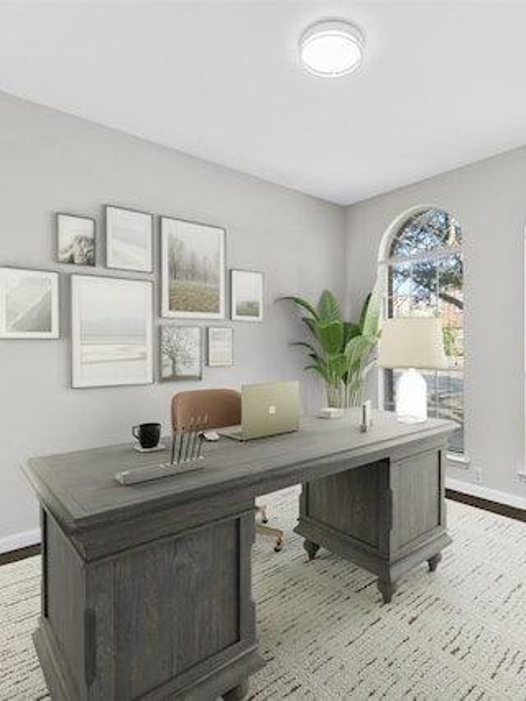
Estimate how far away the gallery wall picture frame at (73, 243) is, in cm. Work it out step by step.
Opposite edges: (74, 214), (75, 265)
Physical span ≈ 35.0 cm
Span in pixels = √((75 − 74)² + (265 − 214)²) = 51 px
Focal length ≈ 430 px
Distance = focal length × physical span / span in pixels = 430 × 35.0 / 51 = 295.1 cm
